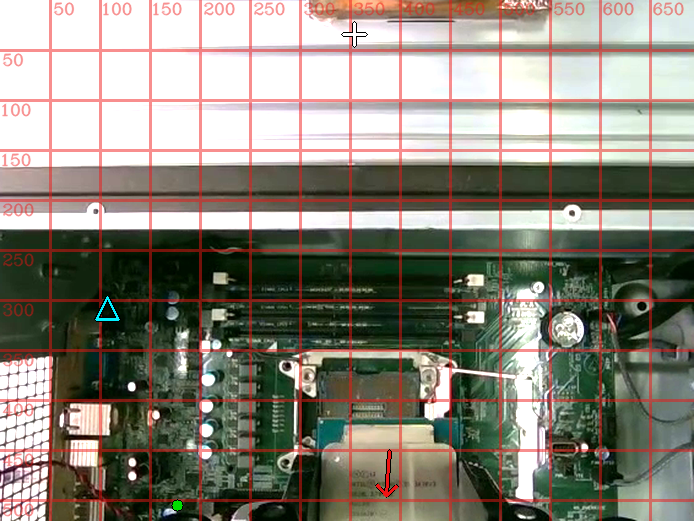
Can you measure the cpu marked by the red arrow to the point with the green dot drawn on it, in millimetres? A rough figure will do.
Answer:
Looks like 181 millimetres.
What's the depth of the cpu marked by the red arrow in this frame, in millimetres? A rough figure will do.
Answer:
Estimated at 147 millimetres.
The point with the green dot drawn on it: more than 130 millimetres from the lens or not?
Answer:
Yes.
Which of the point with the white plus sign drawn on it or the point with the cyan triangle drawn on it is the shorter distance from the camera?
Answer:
The point with the cyan triangle drawn on it is nearer the lens.
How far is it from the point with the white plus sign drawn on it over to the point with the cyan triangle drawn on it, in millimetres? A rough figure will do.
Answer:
Around 234 millimetres, point to point.
